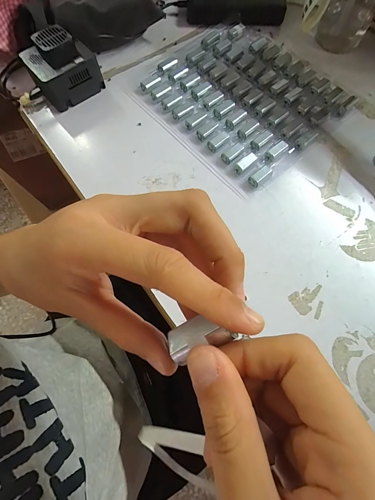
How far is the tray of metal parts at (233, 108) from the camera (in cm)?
35.1
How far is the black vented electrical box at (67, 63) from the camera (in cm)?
34.0
